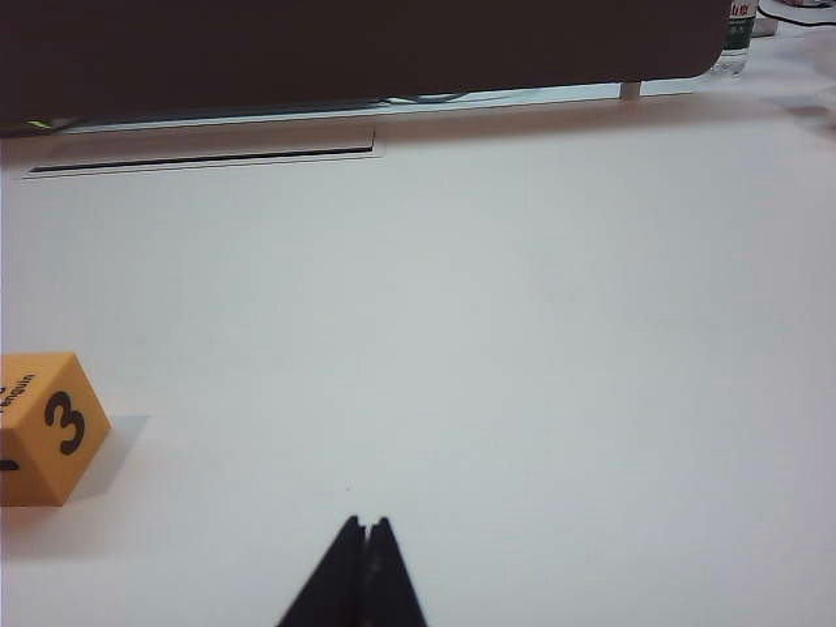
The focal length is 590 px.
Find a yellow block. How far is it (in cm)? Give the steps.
Pixel: (41, 427)
Edges: (55, 353), (55, 506)
Apparent span = 506 - 353 = 153 px
True span ~ 6.8 cm
Depth = focal length * true span / apparent span = 590 * 6.8 / 153 = 26.2 cm
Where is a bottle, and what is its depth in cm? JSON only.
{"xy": [738, 28], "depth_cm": 77.6}
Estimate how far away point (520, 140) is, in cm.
63.0
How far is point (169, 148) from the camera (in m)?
0.68
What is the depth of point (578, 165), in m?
0.56
